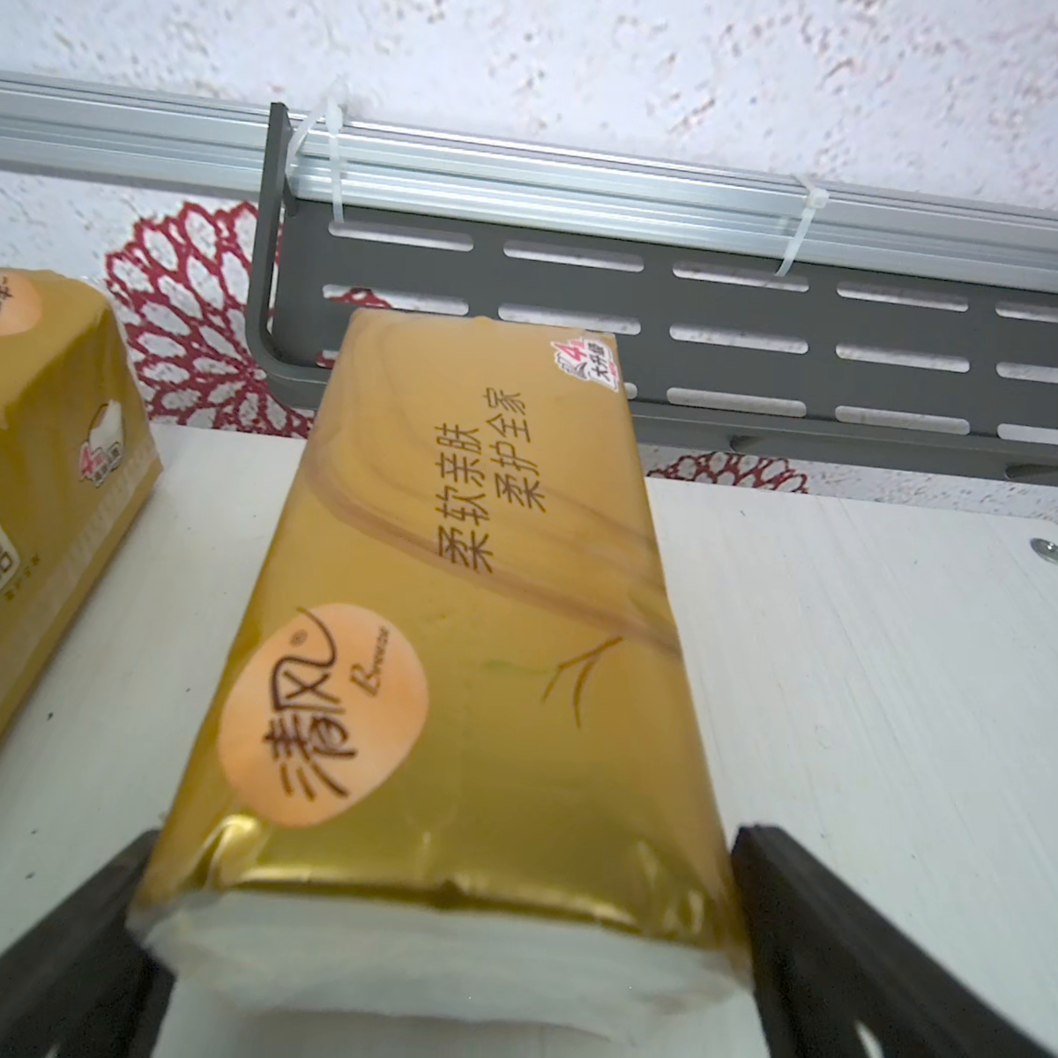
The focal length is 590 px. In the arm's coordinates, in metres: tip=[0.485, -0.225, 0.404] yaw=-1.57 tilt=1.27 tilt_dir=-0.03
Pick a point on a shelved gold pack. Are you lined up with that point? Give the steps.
Shelved gold pack: at (459, 631)
Spot straight below the gripper: (478, 858)
Error right in the image ≈ -0.007 m
Error up in the image ≈ 0.019 m
Image right, in the arm's axes = (cos(yaw), sin(yaw)) = (cos(-1.57), sin(-1.57)) = (0.001, -1.000)
Image up, in the arm's axes = (-sin(yaw), cos(yaw)) = (1.000, 0.001)
Move = error right × image right + error up × image up = -0.007 × (0.001, -1.000) + 0.019 × (1.000, 0.001) = (0.019, 0.007) m
Goal = tip + move = (0.485, -0.225) + (0.019, 0.007) = (0.504, -0.218) m
Distance to move = √(0.019² + 0.007²) = 0.02025 m
Lined up (within 0.02 m)? 0.02025 ≥ 0.02, so no
